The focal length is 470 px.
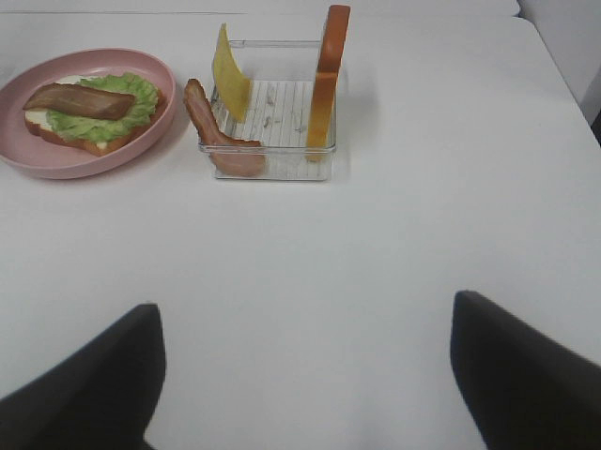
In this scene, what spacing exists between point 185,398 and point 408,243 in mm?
226

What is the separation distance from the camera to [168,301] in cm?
39.2

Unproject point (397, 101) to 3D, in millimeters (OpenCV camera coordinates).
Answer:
(115, -125, 554)

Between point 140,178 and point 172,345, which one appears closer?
point 172,345

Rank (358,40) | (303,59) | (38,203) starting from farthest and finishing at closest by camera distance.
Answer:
(358,40) > (303,59) > (38,203)

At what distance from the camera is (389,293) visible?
1.288 ft

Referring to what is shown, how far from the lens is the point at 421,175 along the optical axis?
1.568 ft

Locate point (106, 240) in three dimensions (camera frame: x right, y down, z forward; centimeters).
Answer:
(-17.8, 3.0, 43.3)

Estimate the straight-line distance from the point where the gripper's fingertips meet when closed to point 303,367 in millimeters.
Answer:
251

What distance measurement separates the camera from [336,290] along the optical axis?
396mm

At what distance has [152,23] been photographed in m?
0.67

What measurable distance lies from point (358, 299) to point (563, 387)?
1.049 feet

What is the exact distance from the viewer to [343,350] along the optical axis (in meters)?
0.36

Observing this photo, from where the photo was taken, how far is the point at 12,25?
66.4 cm

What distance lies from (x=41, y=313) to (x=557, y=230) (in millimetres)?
453

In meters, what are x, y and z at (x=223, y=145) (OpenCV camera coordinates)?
(-0.073, -0.059, 0.446)

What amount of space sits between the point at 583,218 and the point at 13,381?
498mm

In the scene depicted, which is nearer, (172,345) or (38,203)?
(172,345)

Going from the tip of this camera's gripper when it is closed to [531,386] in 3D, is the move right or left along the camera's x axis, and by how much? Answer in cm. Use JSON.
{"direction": "right", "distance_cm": 4.1}

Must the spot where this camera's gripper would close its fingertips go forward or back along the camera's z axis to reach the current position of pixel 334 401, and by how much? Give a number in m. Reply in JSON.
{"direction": "forward", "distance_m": 0.218}

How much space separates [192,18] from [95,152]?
288 millimetres

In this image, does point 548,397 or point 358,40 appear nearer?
point 548,397

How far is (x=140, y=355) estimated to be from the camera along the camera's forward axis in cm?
10.2

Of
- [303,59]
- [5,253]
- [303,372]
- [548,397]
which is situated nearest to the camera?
[548,397]

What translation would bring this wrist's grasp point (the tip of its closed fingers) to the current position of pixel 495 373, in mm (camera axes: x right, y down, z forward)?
(40, 3, -24)

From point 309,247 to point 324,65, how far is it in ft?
0.54

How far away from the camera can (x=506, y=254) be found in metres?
0.42
